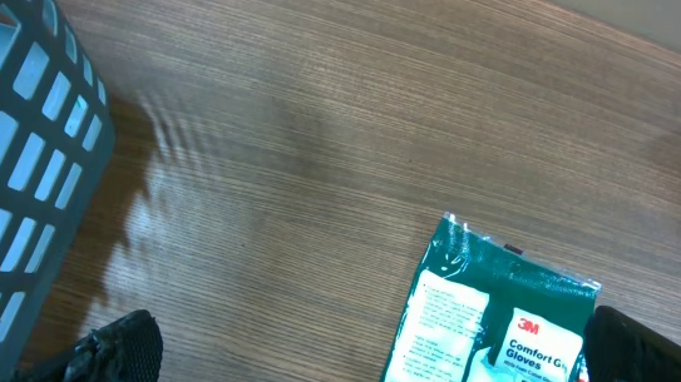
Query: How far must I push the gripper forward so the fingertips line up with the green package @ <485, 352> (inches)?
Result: 5.2 in.
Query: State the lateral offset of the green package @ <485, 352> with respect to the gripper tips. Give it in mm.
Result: Right by 78 mm.
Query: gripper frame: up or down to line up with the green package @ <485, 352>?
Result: Down.
